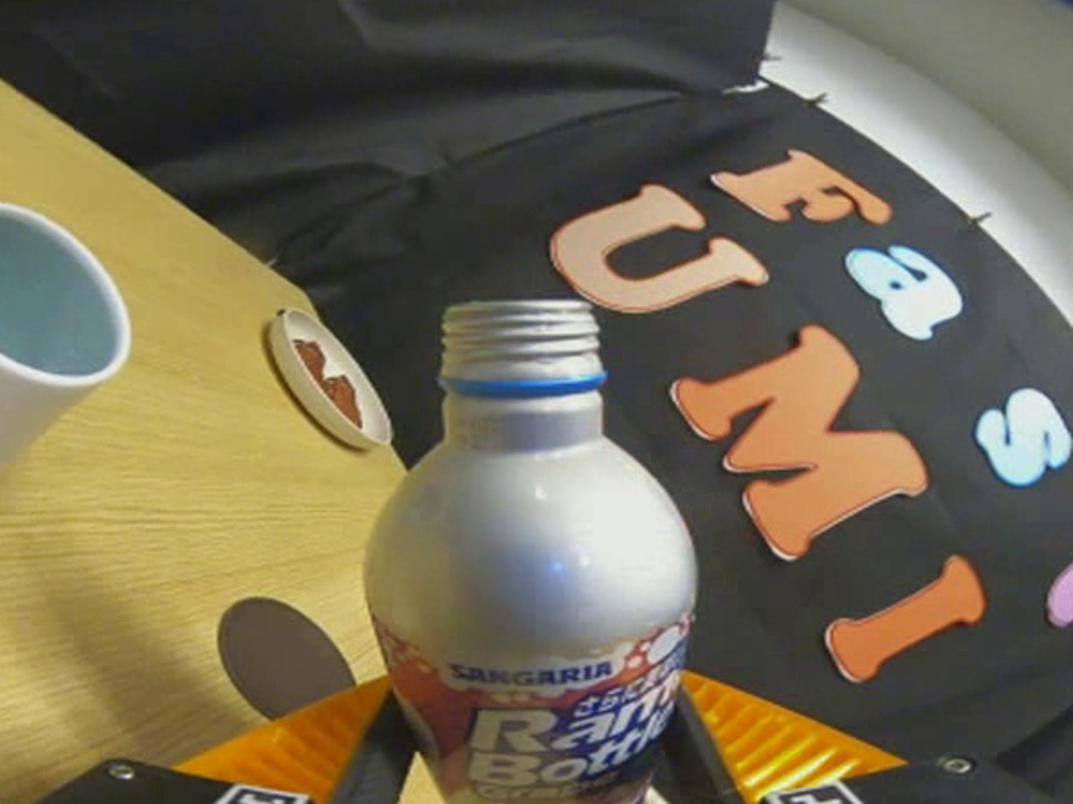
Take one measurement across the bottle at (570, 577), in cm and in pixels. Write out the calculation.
Real size: about 5.9 cm
Opposite edges: (365, 577), (695, 577)
Size in pixels = 695 - 365 = 330 px
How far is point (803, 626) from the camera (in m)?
0.704
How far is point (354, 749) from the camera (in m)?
0.101
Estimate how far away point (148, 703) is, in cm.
17.1
